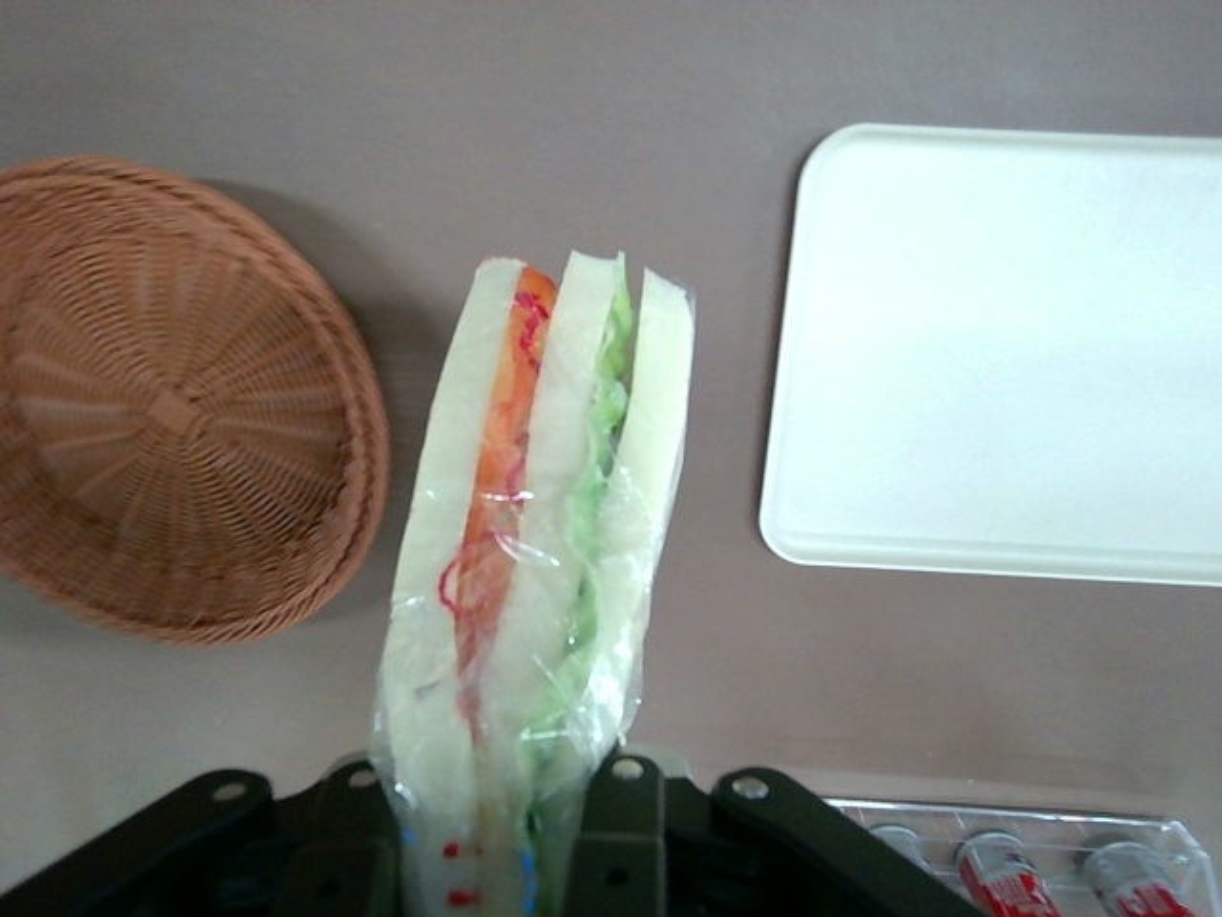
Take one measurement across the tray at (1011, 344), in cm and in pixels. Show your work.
Physical size ~ 27.2 cm
Edge pixels: (989, 573), (1007, 132)
Size in the image = sqrt((1007 - 989)**2 + (573 - 132)**2) = 441 px
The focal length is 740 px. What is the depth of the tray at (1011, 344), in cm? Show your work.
Distance = focal length * physical size / size in the image = 740 * 27.2 / 441 = 45.6 cm
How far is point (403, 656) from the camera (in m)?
0.12
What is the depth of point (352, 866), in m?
0.09
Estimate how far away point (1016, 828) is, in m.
0.57
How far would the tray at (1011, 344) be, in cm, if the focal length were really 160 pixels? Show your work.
Distance = focal length * physical size / size in the image = 160 * 27.2 / 441 = 9.9 cm
